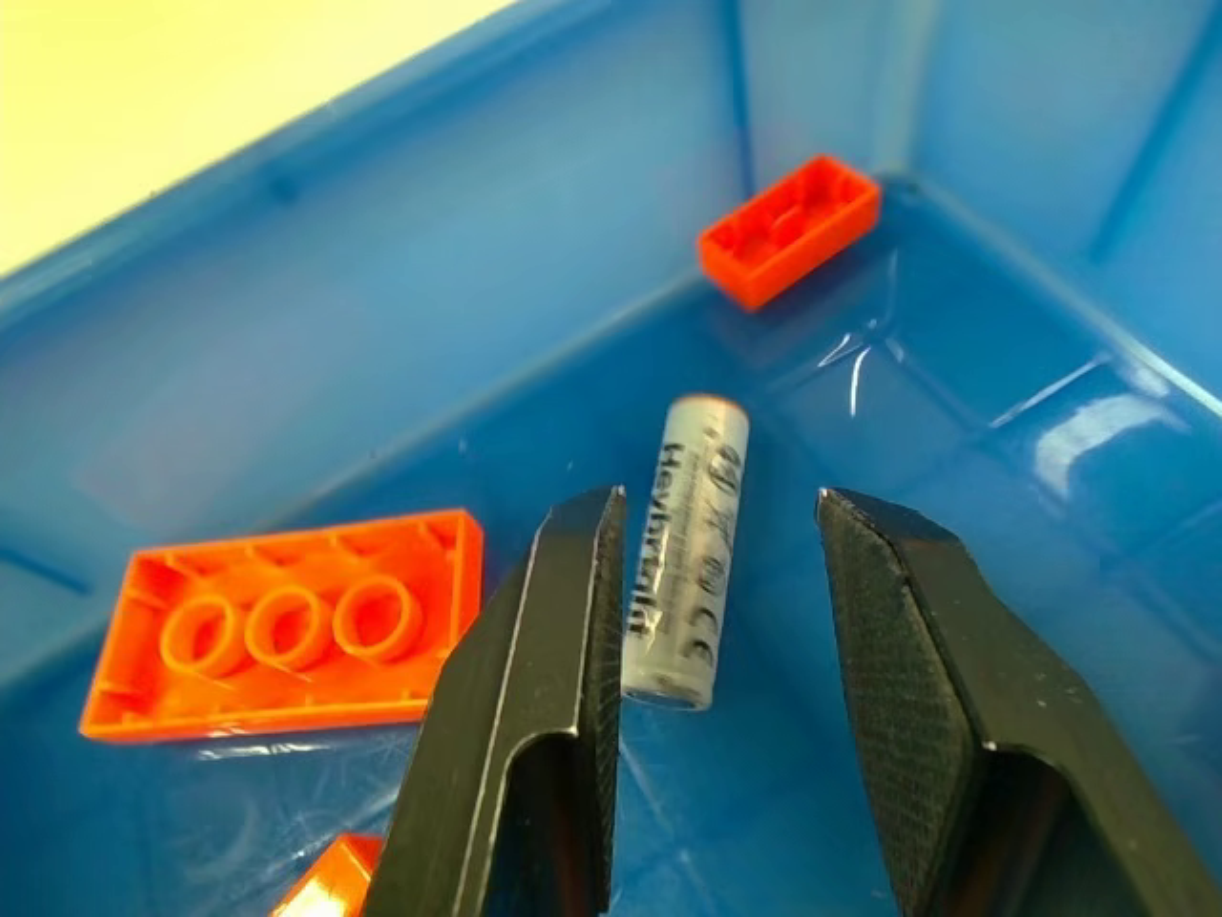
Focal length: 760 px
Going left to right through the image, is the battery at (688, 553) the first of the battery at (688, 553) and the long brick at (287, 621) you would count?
no

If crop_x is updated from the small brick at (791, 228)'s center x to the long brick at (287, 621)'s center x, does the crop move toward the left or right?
left

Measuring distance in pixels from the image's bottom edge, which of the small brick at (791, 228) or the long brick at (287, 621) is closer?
the long brick

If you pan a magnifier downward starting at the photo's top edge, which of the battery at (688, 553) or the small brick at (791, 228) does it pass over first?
the small brick

